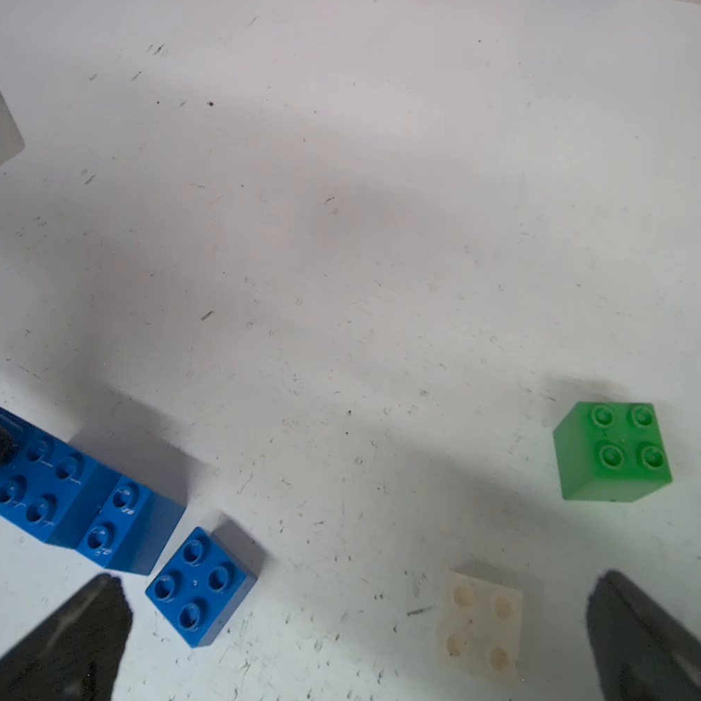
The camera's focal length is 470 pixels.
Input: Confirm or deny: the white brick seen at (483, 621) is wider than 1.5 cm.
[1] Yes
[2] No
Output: [1] Yes
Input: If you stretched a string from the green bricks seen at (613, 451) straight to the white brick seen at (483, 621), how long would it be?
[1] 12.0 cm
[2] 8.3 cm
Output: [2] 8.3 cm
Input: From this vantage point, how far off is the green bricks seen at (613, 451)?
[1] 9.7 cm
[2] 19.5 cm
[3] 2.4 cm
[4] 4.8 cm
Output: [2] 19.5 cm
